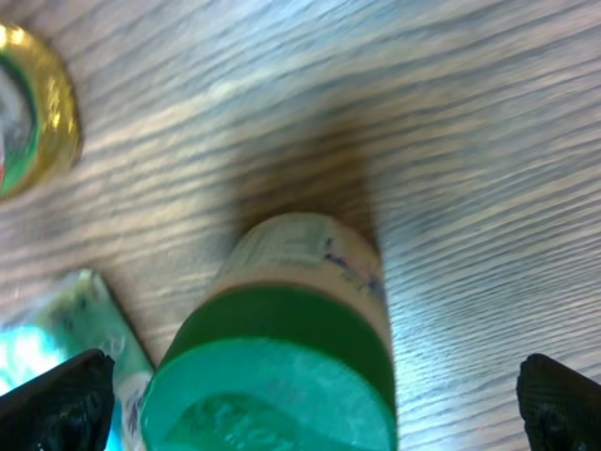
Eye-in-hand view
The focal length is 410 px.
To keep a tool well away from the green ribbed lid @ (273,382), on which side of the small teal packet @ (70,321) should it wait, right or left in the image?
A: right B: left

B

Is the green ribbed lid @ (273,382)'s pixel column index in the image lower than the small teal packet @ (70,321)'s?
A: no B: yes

A

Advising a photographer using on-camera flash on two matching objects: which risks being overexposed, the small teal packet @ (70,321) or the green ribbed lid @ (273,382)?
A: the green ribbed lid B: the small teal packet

A

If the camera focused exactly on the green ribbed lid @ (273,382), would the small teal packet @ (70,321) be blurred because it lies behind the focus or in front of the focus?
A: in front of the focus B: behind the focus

B

